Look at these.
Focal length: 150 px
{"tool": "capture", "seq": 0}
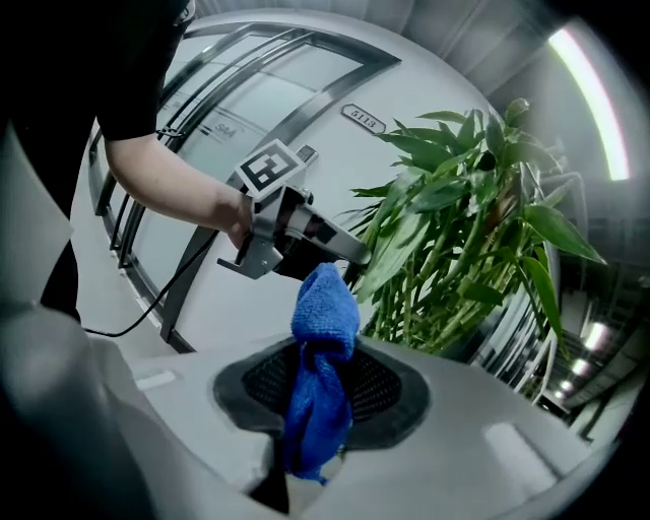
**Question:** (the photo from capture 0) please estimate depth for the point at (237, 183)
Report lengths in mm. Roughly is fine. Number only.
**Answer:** 687

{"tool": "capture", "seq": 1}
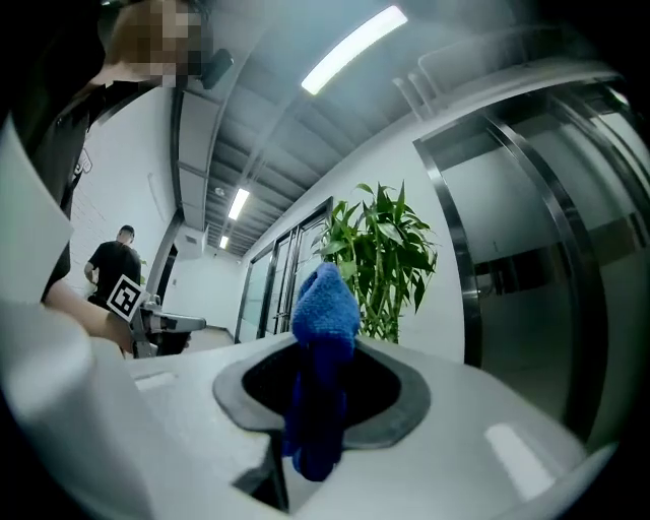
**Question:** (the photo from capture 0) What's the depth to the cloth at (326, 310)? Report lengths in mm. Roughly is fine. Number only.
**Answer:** 80

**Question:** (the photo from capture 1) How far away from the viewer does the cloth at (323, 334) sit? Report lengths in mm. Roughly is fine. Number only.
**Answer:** 71

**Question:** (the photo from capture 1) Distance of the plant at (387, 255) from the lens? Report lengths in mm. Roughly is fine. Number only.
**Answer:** 596

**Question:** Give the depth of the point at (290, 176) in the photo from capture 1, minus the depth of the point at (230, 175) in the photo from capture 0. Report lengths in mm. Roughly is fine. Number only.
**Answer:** 1843

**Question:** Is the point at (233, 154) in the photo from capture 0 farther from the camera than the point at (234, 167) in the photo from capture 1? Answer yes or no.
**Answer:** no

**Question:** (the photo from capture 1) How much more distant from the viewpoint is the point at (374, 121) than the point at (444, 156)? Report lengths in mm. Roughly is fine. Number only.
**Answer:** 592

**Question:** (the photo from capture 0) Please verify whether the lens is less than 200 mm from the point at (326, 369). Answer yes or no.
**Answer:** yes

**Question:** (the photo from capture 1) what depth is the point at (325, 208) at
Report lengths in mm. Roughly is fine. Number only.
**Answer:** 2071

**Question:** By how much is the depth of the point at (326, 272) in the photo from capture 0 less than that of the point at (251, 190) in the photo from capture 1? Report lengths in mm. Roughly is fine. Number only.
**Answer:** 2763

